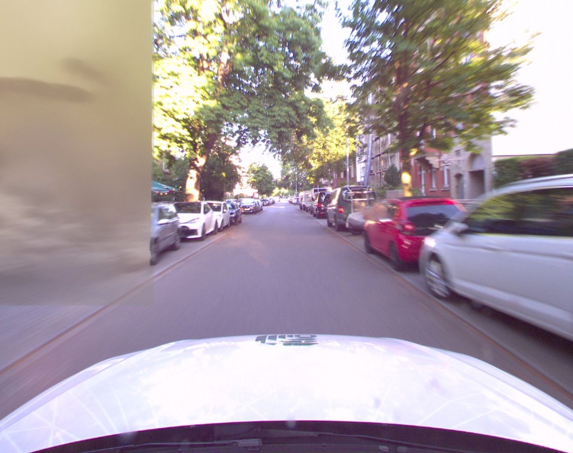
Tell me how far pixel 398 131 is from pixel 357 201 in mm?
3773

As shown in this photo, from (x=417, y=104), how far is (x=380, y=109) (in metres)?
3.09

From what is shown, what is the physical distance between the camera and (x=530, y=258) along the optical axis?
144 inches

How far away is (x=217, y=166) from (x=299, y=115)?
1677 centimetres

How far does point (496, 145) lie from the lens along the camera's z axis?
20994mm

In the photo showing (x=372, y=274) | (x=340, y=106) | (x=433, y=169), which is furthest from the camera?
(x=433, y=169)

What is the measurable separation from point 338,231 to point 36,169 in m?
18.9

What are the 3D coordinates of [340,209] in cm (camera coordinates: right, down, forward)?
(230, -76, 1620)

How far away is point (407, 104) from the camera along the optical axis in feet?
41.3

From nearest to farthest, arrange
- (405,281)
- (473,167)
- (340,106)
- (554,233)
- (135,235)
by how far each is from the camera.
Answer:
(554,233), (405,281), (135,235), (340,106), (473,167)

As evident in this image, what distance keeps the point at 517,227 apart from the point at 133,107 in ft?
45.5

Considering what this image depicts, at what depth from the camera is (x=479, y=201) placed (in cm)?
480

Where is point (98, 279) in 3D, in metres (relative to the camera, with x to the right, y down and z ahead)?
(-3.66, 0.99, 7.37)

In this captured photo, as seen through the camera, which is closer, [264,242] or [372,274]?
[372,274]

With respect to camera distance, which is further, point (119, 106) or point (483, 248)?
point (119, 106)

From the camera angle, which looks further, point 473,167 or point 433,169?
point 433,169

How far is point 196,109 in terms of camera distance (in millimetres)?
15266

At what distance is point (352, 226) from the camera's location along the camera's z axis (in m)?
14.7

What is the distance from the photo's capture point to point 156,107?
46.3 ft

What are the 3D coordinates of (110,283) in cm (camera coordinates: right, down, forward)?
(-319, 101, 689)

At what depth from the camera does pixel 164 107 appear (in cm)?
1398

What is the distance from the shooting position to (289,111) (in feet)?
59.7

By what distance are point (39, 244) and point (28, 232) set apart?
18.9 inches
